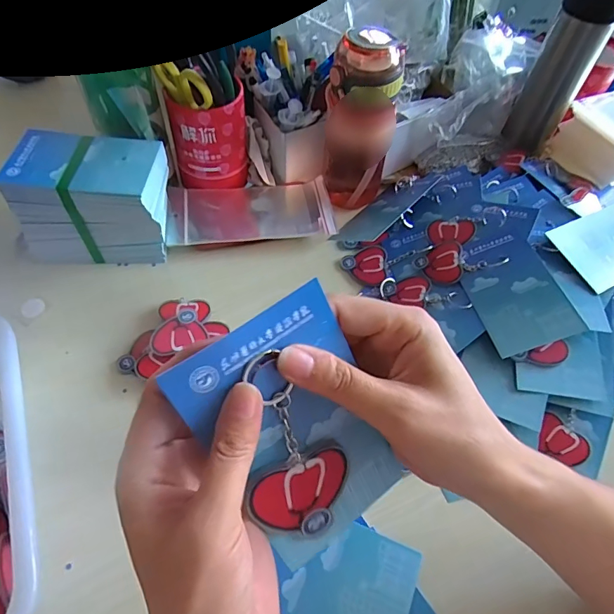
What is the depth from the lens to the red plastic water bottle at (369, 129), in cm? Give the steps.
Edges: (374, 27), (344, 209)
Actual size across the view ≈ 21.5 cm
Apparent size = √((374 − 344)² + (209 − 27)²) = 184 px
Focal length ≈ 440 px
Depth = focal length × actual size / apparent size = 440 × 21.5 / 184 = 51.4 cm
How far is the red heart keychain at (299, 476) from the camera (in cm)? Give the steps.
Edges: (278, 350), (288, 531)
Actual size across the view ≈ 8.5 cm
Apparent size = √((288 − 278)² + (531 − 350)²) = 181 px
Depth = focal length × actual size / apparent size = 440 × 8.5 / 181 = 20.7 cm
